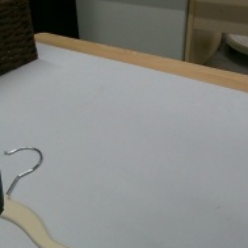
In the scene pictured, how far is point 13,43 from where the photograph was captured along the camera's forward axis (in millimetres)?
508

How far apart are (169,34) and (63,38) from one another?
3.243 ft

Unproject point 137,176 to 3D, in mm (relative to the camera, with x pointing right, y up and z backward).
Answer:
(14, -56, -303)

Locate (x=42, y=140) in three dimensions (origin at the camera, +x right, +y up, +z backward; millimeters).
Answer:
(-104, -22, -357)

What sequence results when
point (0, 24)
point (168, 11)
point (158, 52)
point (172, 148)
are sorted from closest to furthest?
point (172, 148) < point (0, 24) < point (168, 11) < point (158, 52)

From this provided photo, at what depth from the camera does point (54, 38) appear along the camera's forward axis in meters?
0.679

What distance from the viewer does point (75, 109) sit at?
413 mm

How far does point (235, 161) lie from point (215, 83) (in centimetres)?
20.8

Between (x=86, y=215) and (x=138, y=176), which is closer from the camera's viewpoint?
(x=86, y=215)

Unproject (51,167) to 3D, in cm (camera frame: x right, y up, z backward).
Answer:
(-8.2, -4.9, -31.9)

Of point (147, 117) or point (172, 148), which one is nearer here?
point (172, 148)

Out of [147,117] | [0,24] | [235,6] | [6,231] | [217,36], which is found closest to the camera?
[6,231]

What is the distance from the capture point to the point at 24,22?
512mm

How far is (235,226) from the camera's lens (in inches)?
9.87

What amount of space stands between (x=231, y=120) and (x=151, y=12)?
1.301 m

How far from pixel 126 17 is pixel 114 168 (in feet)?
4.787

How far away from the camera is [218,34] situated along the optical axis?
1.918 m

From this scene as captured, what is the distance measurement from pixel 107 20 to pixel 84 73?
130.4cm

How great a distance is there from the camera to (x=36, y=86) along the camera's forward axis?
0.474 m

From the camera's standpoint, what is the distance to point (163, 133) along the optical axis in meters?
0.360

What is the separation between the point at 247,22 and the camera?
4.463 ft

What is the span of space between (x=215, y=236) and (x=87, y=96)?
0.277 meters

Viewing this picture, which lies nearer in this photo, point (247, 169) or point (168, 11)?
point (247, 169)
